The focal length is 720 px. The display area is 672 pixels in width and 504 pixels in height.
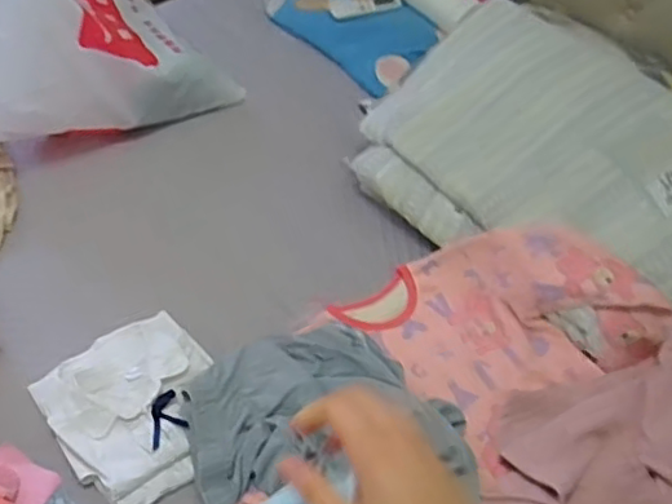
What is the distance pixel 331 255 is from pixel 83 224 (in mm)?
431

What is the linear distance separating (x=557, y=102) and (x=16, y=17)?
84.7 centimetres

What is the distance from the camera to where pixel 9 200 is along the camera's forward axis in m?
1.199

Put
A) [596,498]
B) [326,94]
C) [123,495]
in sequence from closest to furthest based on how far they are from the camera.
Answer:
[123,495]
[596,498]
[326,94]

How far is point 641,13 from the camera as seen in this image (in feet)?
4.786

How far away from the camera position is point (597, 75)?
3.913ft

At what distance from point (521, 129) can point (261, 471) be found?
0.649m

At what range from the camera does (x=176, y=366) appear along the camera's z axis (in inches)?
39.03

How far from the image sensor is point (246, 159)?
4.316 feet

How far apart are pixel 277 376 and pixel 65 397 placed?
300 millimetres

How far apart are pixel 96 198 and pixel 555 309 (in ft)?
2.518

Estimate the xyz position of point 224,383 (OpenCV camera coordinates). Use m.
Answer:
(-0.156, 0.182, 0.982)

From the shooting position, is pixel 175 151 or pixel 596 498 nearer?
pixel 596 498

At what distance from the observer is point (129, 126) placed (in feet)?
4.270

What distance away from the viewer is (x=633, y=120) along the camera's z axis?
119.0cm

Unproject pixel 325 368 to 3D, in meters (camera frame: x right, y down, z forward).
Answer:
(-0.019, 0.163, 1.008)

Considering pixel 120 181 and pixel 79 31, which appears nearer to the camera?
pixel 79 31

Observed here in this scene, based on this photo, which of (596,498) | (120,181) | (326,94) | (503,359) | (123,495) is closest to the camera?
(123,495)

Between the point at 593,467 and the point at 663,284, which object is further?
the point at 663,284

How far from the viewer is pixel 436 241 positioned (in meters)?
1.220

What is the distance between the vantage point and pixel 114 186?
49.58 inches

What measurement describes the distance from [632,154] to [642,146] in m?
0.023

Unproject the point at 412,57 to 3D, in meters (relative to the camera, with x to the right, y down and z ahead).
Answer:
(0.140, -0.380, 1.502)
